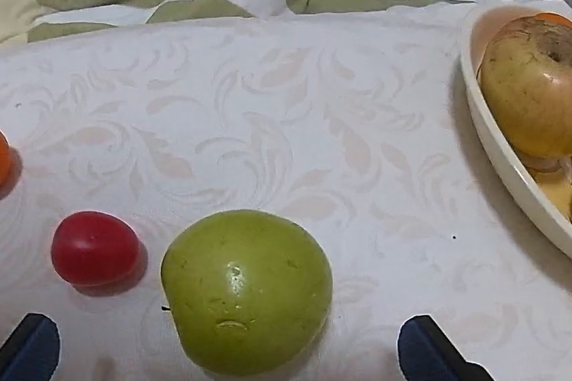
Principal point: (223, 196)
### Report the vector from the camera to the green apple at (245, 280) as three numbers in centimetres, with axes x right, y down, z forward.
[0.5, 2.1, 11.3]

